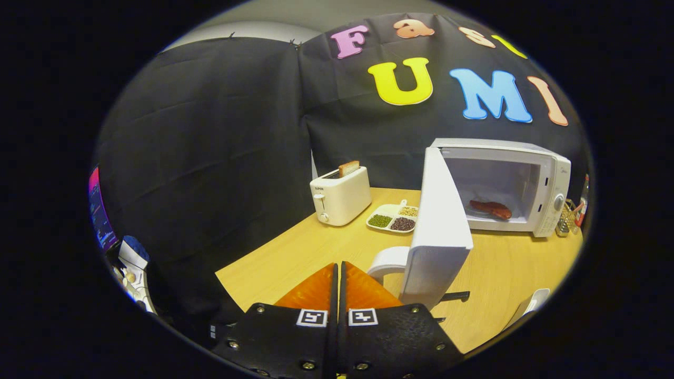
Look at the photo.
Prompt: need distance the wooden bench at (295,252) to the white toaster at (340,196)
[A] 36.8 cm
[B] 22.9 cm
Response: [B] 22.9 cm

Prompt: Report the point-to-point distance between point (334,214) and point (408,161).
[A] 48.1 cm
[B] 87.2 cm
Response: [A] 48.1 cm

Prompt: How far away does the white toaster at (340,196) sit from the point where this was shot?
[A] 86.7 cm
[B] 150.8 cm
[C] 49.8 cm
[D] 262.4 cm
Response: [C] 49.8 cm

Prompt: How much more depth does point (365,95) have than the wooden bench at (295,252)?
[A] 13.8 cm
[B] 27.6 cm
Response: [B] 27.6 cm

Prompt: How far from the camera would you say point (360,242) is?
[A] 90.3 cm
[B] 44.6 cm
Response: [B] 44.6 cm

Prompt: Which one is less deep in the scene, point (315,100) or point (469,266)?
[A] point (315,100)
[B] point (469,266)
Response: [B] point (469,266)

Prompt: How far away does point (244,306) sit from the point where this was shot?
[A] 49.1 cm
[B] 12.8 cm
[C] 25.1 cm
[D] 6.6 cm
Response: [C] 25.1 cm

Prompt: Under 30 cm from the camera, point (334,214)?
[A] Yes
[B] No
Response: [B] No

